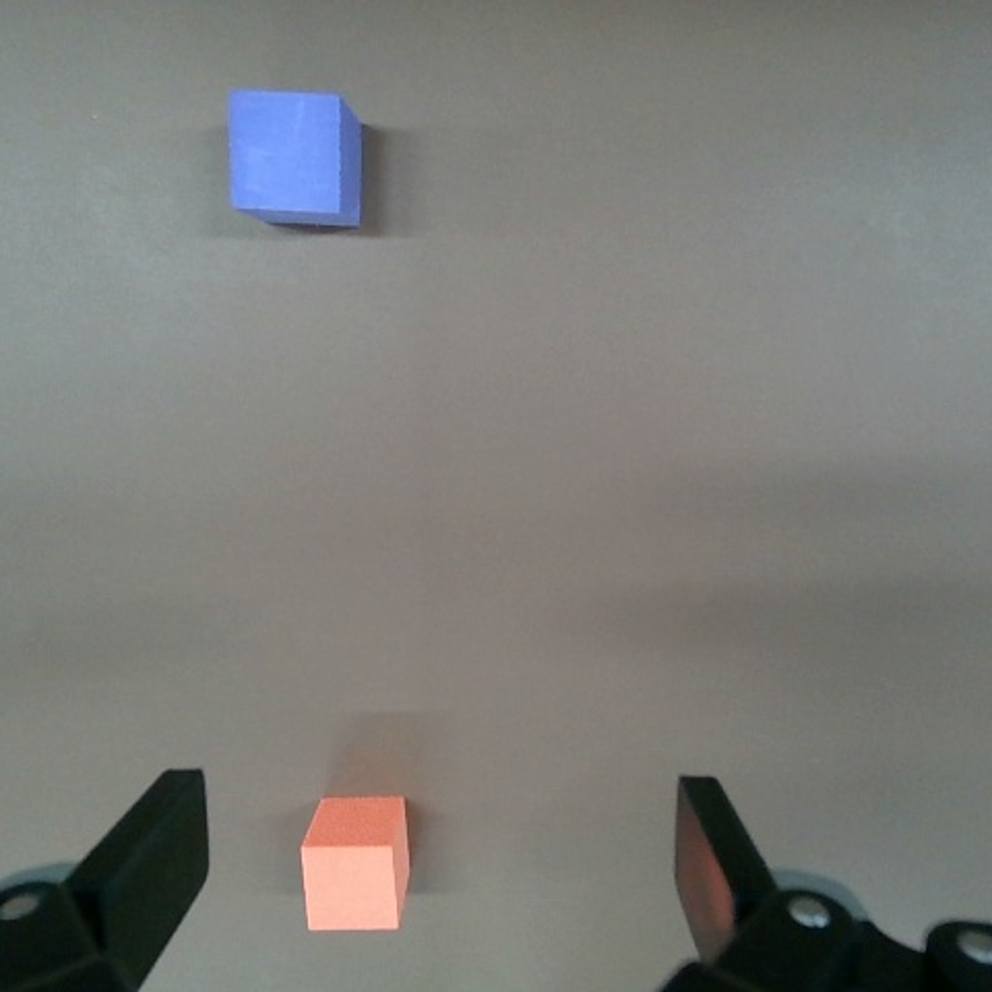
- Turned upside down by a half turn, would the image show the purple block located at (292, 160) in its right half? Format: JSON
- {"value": "yes"}
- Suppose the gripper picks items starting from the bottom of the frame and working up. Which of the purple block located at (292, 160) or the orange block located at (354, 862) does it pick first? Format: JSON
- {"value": "the orange block"}
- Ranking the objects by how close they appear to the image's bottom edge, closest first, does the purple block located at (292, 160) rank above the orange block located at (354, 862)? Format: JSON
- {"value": "no"}
